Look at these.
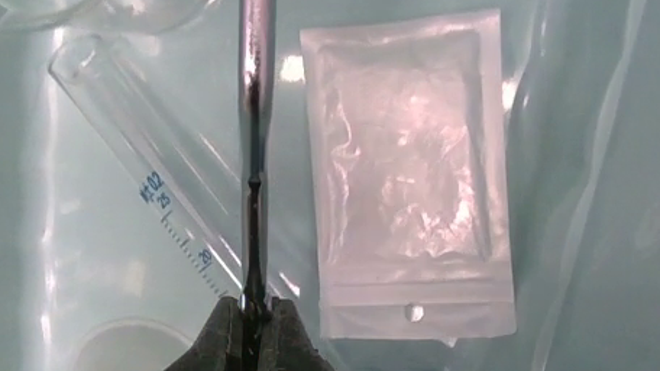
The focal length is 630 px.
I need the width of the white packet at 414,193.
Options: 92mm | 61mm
61mm

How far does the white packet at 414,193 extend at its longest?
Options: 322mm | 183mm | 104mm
104mm

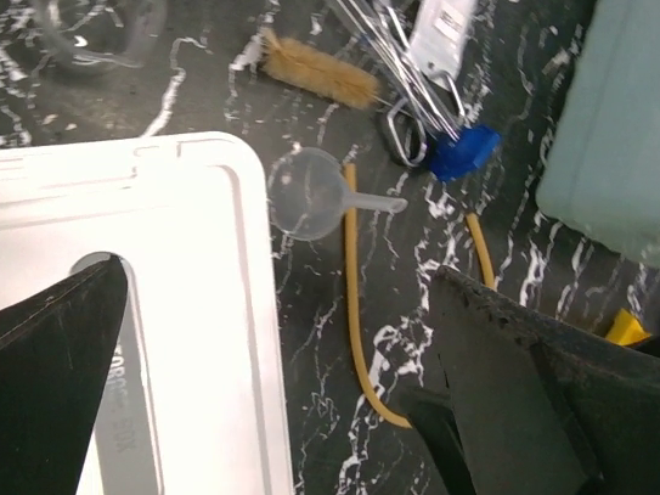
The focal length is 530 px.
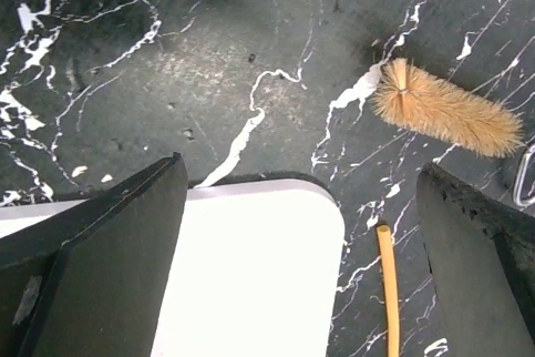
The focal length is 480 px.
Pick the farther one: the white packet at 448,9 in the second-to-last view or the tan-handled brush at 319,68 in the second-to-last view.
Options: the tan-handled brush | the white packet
the white packet

